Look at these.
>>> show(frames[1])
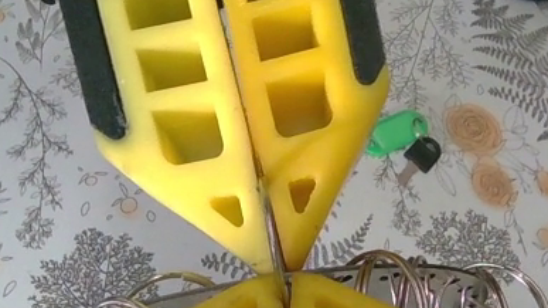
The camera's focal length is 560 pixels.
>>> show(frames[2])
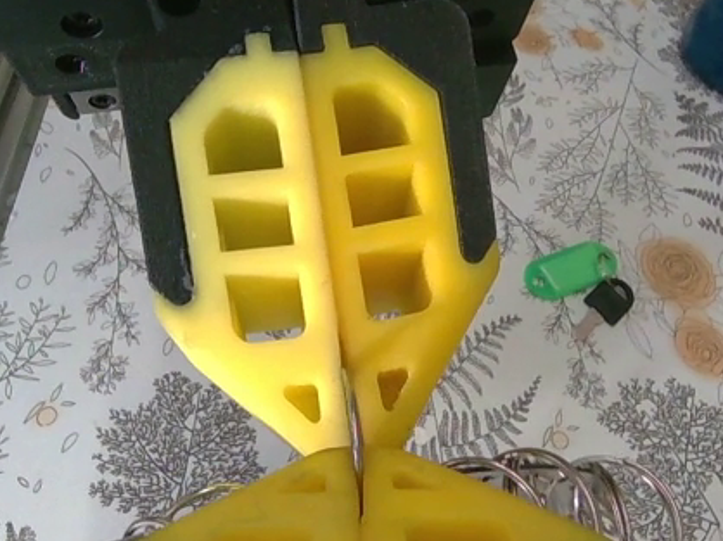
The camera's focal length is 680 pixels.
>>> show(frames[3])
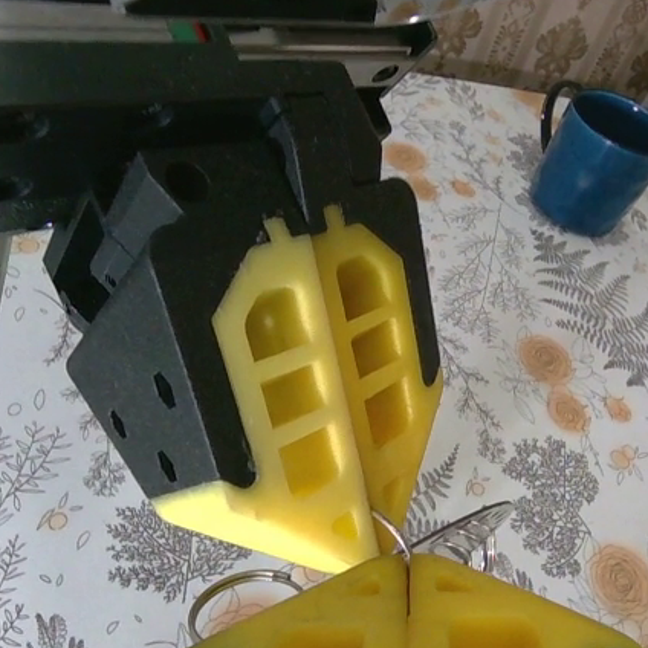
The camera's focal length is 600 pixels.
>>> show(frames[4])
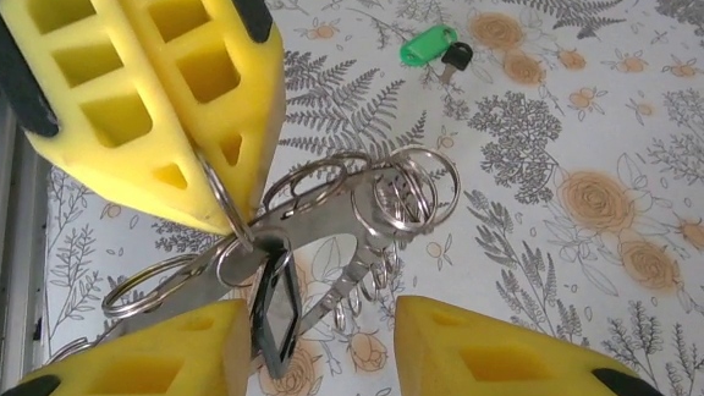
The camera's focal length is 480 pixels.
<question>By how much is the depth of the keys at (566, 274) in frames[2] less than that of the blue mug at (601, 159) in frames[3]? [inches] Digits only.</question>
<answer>4.8</answer>
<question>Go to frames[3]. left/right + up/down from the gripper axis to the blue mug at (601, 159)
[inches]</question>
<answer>right 6.0 / up 0.8</answer>
